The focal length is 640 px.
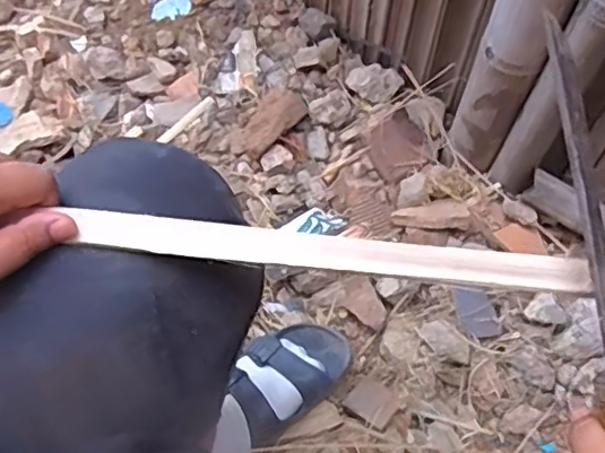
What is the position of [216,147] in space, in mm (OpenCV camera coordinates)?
(-120, -109, 908)

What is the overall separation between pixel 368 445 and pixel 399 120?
438mm

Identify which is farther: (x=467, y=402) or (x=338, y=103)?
(x=338, y=103)

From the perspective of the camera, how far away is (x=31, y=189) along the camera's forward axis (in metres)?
0.39

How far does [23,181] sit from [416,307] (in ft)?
1.81

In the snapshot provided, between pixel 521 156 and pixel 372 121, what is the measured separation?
20.4 centimetres

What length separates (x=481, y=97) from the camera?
2.530 ft

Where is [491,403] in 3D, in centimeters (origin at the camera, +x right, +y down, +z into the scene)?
(23.2, 21.8, 77.8)

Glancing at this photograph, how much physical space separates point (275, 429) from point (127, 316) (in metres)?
0.36

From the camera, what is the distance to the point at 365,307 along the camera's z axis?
0.80 m

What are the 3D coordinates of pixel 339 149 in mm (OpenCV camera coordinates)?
(51, -105, 895)

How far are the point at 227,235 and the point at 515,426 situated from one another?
52.5cm

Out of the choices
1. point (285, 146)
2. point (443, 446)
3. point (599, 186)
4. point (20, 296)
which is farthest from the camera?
point (285, 146)

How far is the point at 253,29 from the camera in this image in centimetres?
95.8

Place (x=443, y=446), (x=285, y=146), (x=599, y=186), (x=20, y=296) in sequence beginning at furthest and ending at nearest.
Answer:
(x=285, y=146) → (x=599, y=186) → (x=443, y=446) → (x=20, y=296)

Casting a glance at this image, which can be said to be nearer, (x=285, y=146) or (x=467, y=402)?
(x=467, y=402)

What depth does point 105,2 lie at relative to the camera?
38.46 inches

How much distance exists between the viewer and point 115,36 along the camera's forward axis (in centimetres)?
95.8

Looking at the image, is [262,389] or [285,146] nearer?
[262,389]

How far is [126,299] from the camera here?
40.3 cm

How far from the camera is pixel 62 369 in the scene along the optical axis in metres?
0.40

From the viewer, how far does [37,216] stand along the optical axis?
0.39 meters

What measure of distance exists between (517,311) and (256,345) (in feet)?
1.07
